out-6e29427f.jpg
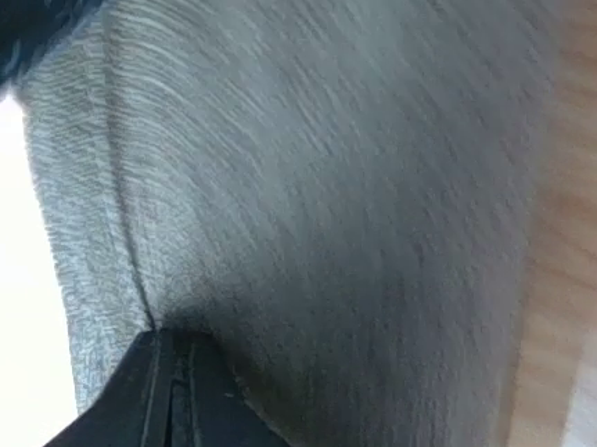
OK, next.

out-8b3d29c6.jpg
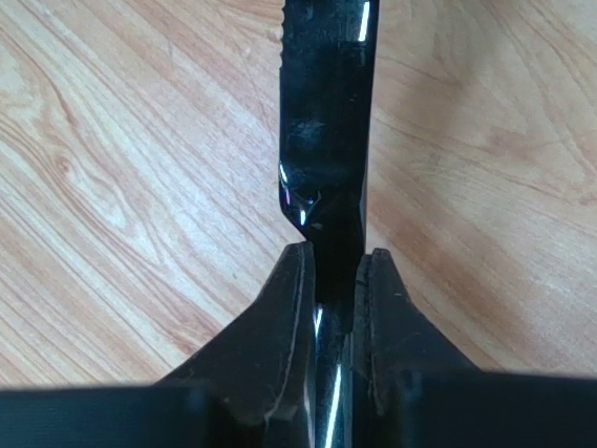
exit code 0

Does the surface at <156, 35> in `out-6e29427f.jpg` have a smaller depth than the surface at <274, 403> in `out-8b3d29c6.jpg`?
No
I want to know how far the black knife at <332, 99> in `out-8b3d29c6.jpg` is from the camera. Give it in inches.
5.1 inches
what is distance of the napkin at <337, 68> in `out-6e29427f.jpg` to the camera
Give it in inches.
4.5 inches
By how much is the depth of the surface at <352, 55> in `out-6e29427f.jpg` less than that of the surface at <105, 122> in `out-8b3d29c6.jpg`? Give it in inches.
3.7 inches
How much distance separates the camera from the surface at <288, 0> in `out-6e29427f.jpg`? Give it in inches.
4.5 inches
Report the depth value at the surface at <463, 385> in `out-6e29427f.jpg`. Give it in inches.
5.0 inches
